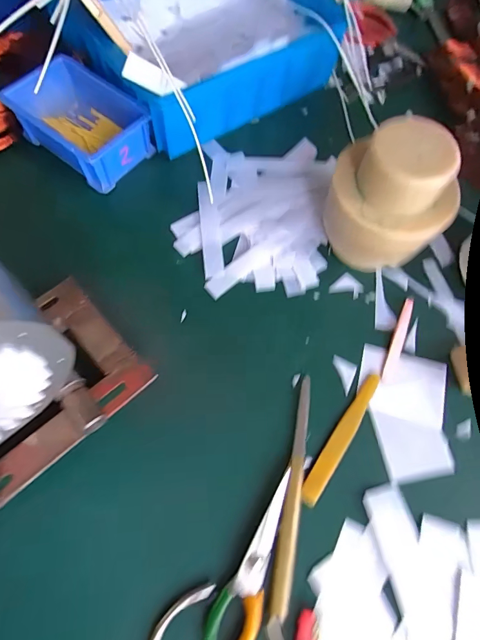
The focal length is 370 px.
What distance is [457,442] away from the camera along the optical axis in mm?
338

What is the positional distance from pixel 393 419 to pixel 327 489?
89 millimetres

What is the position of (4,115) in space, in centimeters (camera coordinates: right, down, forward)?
(-28.1, -24.4, 44.4)

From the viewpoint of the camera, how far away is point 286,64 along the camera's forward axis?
41.9 cm

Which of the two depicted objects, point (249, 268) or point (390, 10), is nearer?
point (249, 268)

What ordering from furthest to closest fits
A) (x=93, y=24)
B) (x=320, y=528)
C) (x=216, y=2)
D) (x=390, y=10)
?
(x=390, y=10) > (x=216, y=2) > (x=93, y=24) > (x=320, y=528)

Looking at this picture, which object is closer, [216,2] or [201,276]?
[201,276]

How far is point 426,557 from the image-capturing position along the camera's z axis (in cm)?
30.1

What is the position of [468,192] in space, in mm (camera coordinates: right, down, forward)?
(303, -169, 493)

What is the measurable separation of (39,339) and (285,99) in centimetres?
43.0

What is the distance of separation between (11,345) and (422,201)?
1.050 feet

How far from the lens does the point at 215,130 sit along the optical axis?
452 millimetres

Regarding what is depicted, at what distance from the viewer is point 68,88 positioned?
0.454 metres

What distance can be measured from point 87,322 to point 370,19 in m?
0.618

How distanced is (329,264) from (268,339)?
0.367 ft

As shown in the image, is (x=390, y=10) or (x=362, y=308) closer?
(x=362, y=308)

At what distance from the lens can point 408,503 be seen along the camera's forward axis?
317 mm

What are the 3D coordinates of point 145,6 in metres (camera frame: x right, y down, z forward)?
(-0.121, -0.402, 0.476)

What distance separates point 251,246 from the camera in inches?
15.94

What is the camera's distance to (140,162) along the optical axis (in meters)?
0.445

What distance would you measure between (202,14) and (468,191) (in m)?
0.423

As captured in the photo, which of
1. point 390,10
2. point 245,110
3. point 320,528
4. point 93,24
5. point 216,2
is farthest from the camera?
point 390,10

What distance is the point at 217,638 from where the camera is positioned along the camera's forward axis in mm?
274
